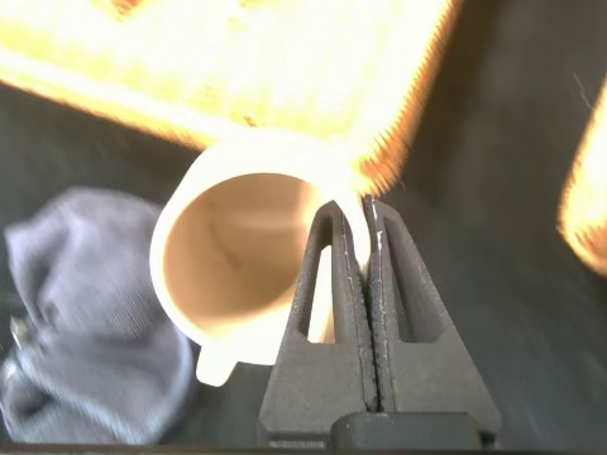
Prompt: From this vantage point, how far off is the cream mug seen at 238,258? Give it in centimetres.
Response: In this image, the depth of the cream mug seen at 238,258 is roughly 13.5 centimetres.

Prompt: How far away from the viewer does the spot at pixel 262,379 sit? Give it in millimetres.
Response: In this image, the depth of the spot at pixel 262,379 is roughly 238 millimetres.

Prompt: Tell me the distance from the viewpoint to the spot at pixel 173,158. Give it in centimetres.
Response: The z-distance from the camera to the spot at pixel 173,158 is 27.5 centimetres.

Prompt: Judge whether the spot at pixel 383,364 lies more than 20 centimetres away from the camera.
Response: no

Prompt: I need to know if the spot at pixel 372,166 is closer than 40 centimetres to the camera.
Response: yes

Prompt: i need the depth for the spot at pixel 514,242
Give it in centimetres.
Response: The spot at pixel 514,242 has a depth from the camera of 21.2 centimetres.

